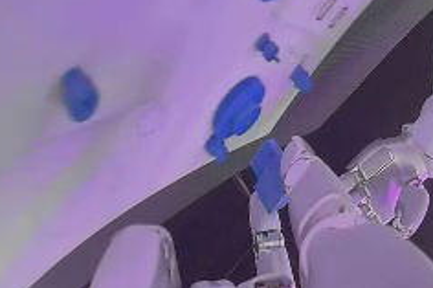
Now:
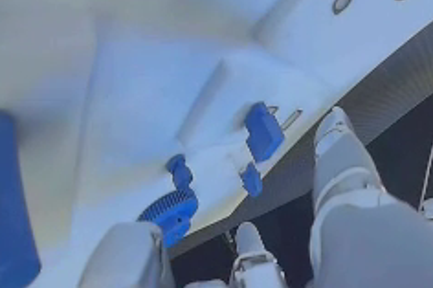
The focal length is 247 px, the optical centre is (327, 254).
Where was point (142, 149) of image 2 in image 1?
[251, 15]
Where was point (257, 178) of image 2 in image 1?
[306, 77]
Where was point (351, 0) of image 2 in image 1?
out of view
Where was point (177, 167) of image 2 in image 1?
[266, 43]
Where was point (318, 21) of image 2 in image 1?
out of view
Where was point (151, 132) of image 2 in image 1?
[261, 1]
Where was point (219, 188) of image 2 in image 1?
[273, 89]
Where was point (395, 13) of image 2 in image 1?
out of view
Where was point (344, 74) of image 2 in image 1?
out of view
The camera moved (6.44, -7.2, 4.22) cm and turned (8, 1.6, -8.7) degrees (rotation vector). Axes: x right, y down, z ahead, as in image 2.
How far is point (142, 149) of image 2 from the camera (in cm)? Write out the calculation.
In image 1: (251, 15)
Lens distortion: too large to triangulate
Depth ~ 10.8 cm
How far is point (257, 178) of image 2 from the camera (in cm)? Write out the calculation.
In image 1: (306, 77)
Lens distortion: too large to triangulate
Depth ~ 24.9 cm
